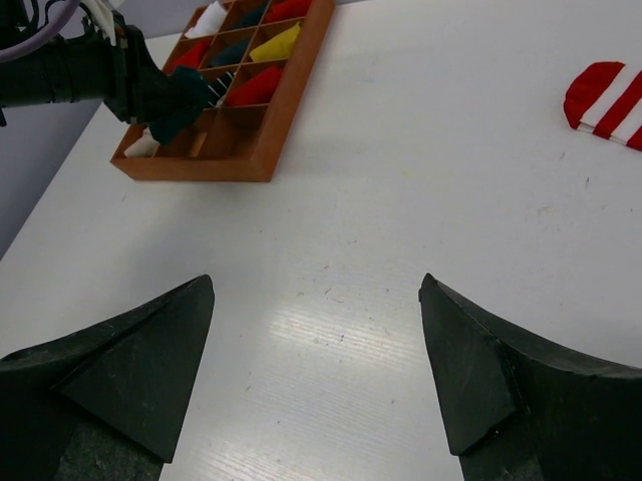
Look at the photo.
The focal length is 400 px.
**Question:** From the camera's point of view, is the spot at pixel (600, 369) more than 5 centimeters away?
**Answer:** yes

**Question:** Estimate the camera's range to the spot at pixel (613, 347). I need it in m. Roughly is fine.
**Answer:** The camera is 0.30 meters from the spot at pixel (613, 347).

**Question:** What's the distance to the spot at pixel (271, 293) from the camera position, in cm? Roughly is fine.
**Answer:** The camera is 43 centimeters from the spot at pixel (271, 293).

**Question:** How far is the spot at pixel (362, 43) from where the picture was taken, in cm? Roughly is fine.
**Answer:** That's 57 centimeters.

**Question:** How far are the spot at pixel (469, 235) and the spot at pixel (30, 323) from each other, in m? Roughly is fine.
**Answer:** Close to 0.61 meters.

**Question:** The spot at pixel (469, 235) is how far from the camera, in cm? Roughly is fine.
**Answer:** Its depth is about 38 centimeters.

